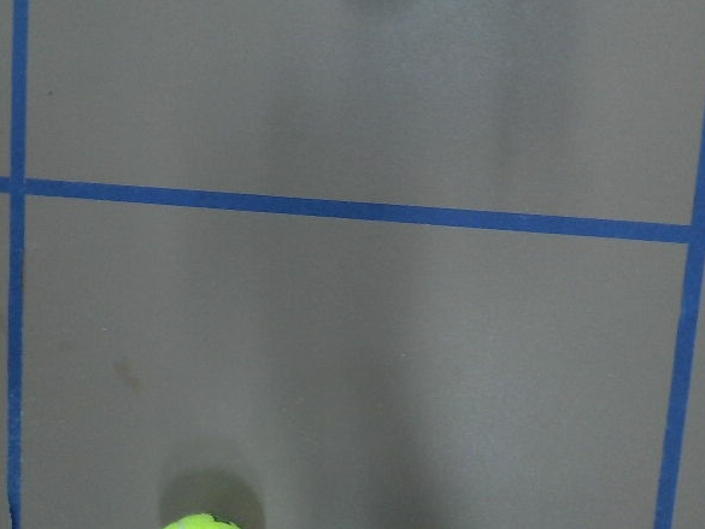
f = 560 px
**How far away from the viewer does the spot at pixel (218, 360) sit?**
0.345 metres, roughly.

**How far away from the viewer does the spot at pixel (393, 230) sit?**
0.326 metres, roughly.

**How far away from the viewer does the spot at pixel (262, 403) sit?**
0.344 metres, roughly.

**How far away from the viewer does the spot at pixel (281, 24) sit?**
0.325 metres, roughly.

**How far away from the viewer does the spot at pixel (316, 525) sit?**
0.346 metres, roughly.

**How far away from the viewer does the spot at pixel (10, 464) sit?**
0.368 metres, roughly.

